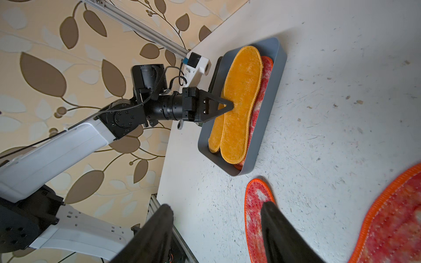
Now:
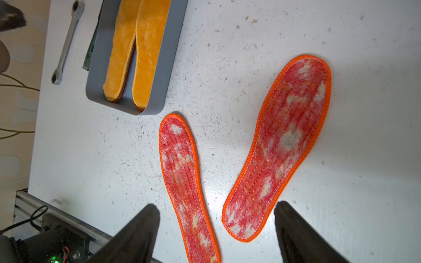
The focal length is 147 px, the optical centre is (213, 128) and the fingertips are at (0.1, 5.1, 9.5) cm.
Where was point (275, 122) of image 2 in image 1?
[393, 239]
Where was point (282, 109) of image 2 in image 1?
[407, 225]
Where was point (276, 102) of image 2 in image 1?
[395, 213]
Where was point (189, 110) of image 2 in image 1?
[275, 179]
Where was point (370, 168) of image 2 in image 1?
out of view
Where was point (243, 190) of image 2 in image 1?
out of view
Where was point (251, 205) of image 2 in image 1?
out of view
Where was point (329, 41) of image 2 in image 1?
out of view
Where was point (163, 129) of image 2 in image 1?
[249, 190]
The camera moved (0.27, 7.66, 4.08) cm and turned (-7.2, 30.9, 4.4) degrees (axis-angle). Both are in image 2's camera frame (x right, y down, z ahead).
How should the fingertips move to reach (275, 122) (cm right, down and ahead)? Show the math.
In image 1: (393, 239)
Lens distortion: small, but non-square pixels can throw off triangulation
Estimated depth ≈ 19.2 cm
Right of the camera = (x - centre x) × depth / focal length = (275 - 213) × 19.2 / 147 = 8.1 cm
Down from the camera = (y - centre y) × depth / focal length = (122 - 128) × 19.2 / 147 = -0.8 cm
From the fingertips = (right, down, depth) - fingertips = (8.1, -0.8, 19.2) - (0.1, 5.1, 9.5) = (8.0, -5.9, 9.7) cm
Is that point where the fingertips would close? no
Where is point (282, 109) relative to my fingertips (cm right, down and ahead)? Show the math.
In image 1: (407, 225)
Lens distortion: small, but non-square pixels can throw off triangulation
Estimated depth ≈ 19.0 cm
Right of the camera = (x - centre x) × depth / focal length = (282 - 213) × 19.0 / 147 = 8.9 cm
Down from the camera = (y - centre y) × depth / focal length = (109 - 128) × 19.0 / 147 = -2.5 cm
From the fingertips = (right, down, depth) - fingertips = (8.9, -2.5, 19.0) - (0.1, 5.1, 9.5) = (8.8, -7.6, 9.5) cm
Is that point where the fingertips would close? no
